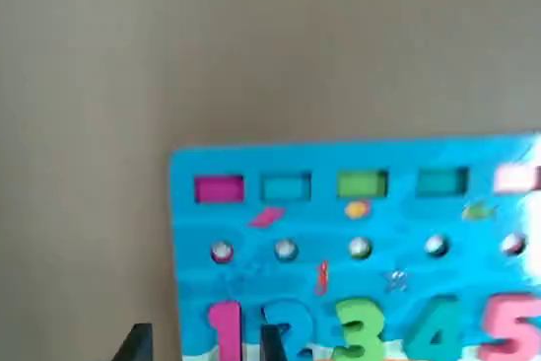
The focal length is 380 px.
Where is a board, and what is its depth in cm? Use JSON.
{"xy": [388, 254], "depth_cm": 18.0}
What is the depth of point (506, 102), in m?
0.19
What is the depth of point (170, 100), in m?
0.20
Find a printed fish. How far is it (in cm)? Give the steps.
Location: (476, 210)
Endpoints: (463, 210), (495, 210)
Apparent size = 495 − 463 = 32 px
True size ≈ 1.4 cm
Distance = focal length × true size ÷ apparent size = 380 × 1.4 ÷ 32 = 16.6 cm
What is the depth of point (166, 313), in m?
0.22
